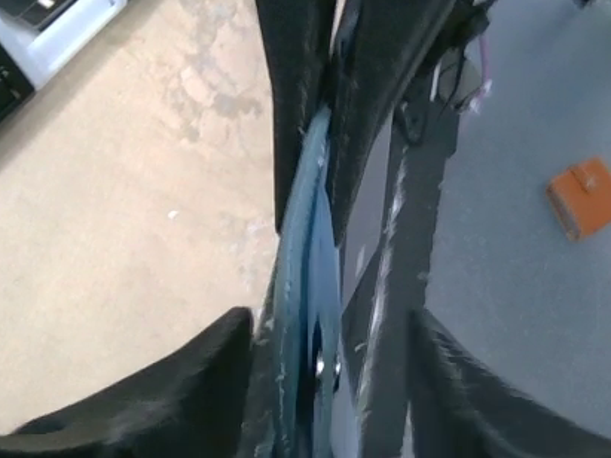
Q1. What distance is the card holder at 304,356 from the camera at?
A1. about 11.2 centimetres

Q2. What's the horizontal offset of the card holder at 304,356 from the tool tip in this view?
A2. left by 0.3 centimetres

